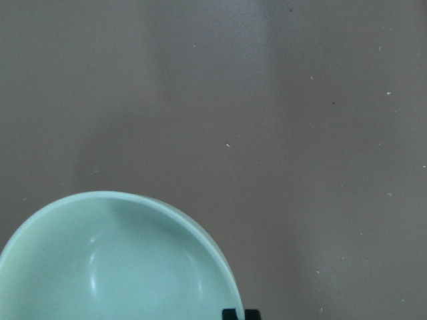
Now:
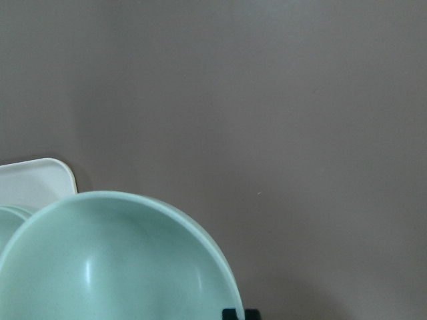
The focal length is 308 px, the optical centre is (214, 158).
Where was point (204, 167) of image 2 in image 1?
out of view
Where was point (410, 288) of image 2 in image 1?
out of view
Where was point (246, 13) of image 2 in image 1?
out of view
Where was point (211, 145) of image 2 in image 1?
out of view
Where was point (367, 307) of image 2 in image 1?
out of view
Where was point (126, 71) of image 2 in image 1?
out of view
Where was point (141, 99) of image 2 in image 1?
out of view
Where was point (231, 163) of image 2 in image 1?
out of view
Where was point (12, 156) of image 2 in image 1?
out of view
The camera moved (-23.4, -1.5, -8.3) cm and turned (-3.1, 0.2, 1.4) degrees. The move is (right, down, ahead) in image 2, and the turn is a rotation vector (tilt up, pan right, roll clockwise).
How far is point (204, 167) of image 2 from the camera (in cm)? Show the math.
In image 1: out of view, so can't triangulate
Depth ≈ 38.5 cm
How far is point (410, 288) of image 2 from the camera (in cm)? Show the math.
In image 1: out of view, so can't triangulate
Depth ≈ 35.8 cm
